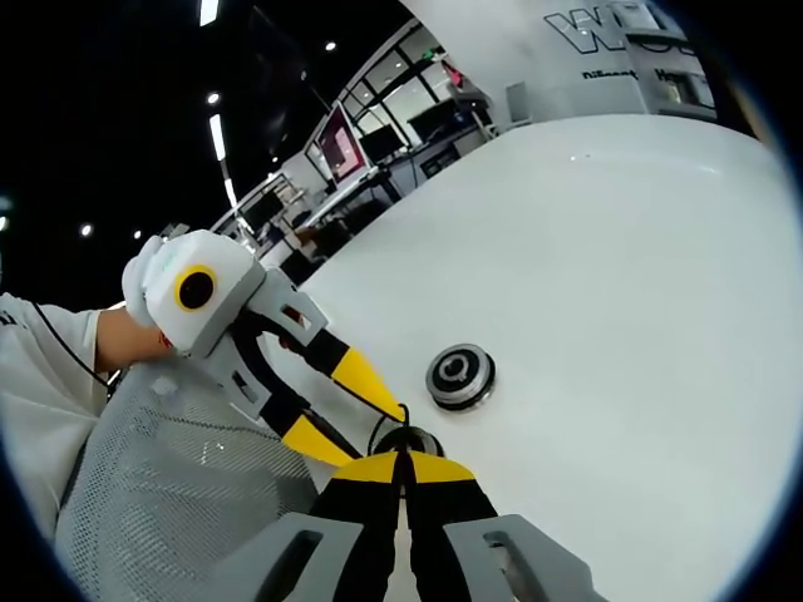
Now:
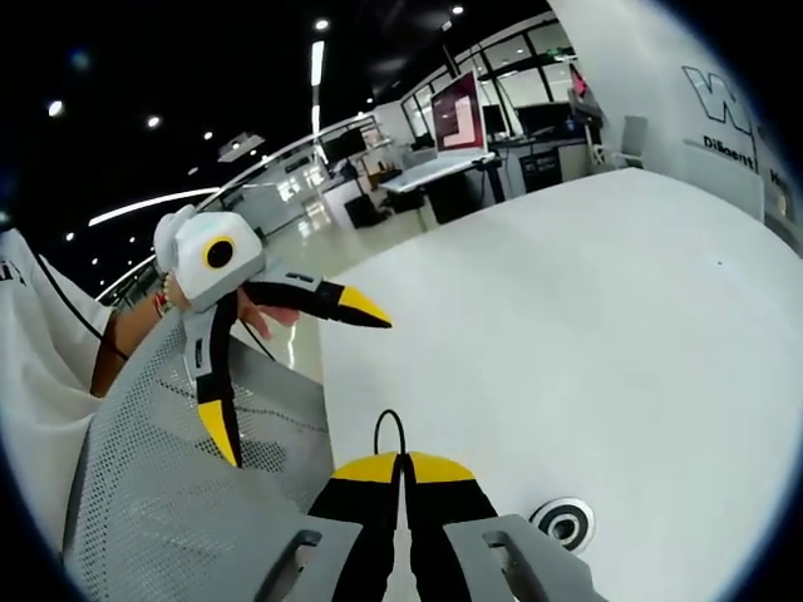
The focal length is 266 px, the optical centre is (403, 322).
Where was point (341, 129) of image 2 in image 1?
[257, 196]
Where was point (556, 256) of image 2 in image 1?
[435, 219]
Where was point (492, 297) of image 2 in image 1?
[386, 267]
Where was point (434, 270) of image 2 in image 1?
[345, 271]
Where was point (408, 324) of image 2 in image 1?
[329, 312]
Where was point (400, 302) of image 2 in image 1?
[323, 302]
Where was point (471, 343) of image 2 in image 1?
[372, 300]
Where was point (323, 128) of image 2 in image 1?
[240, 200]
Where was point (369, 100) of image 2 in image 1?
[274, 160]
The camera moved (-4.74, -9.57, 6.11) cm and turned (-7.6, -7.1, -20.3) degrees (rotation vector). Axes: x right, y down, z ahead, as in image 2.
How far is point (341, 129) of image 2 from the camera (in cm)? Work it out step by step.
Same point in image 1: (257, 196)
Lens distortion: too large to triangulate
Depth by eye ≈ 407.6 cm
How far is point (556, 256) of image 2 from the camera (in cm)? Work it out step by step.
Same point in image 1: (435, 219)
Lens distortion: too large to triangulate
Depth by eye ≈ 32.4 cm
